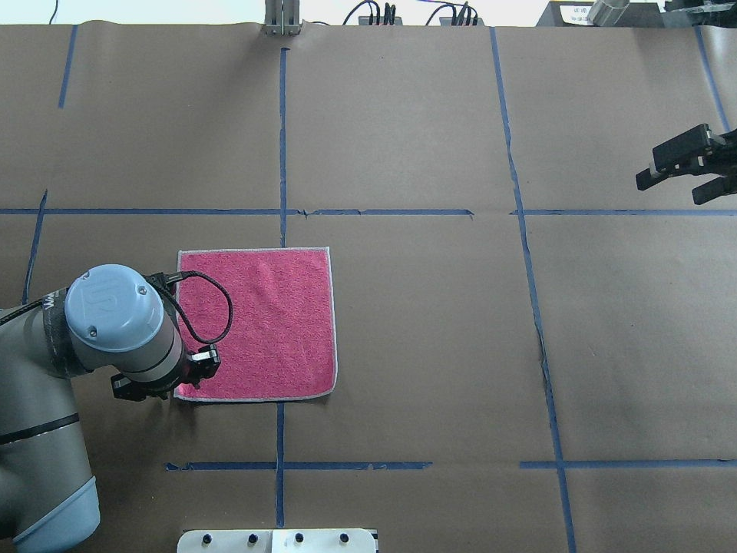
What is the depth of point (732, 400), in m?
0.794
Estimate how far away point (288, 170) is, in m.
0.929
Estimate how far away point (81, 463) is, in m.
0.487
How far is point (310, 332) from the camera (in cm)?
82.3
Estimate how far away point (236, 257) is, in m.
0.864
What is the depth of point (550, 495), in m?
0.743
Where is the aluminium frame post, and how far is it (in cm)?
(282, 17), 99.1 cm
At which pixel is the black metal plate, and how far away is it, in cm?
(575, 13), 109.8 cm
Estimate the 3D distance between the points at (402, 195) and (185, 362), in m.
0.481
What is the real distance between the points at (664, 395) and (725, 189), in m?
0.323
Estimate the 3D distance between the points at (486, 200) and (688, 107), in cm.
43.8
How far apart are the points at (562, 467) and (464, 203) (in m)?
0.429
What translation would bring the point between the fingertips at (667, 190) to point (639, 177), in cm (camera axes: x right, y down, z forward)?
-5.0, -1.2, -2.4
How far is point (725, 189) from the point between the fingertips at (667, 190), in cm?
5.7
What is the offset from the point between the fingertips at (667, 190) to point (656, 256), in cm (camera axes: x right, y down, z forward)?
12.9, 7.4, 21.0
